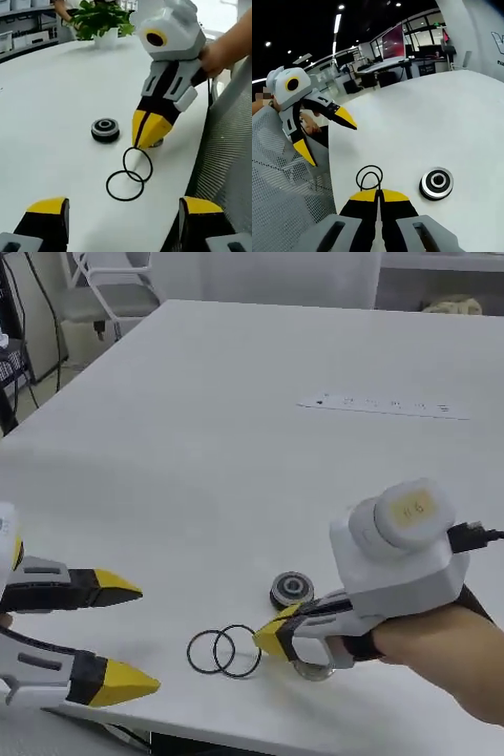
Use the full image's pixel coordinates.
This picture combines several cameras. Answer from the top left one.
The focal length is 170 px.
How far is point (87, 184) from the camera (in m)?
0.188
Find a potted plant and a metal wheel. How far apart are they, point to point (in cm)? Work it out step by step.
Potted plant: pixel (99, 19), depth ~ 76.9 cm
Metal wheel: pixel (105, 129), depth ~ 24.7 cm
Difference across the image ~ 57.3 cm
Depth difference = 76.9 - 24.7 = 52.2 cm
Straight-line distance = sqrt(difference across the image**2 + depth difference**2) = sqrt(57.3**2 + 52.2**2) = 77.5 cm
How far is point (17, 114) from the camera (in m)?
0.316
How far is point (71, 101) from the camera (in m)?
0.362
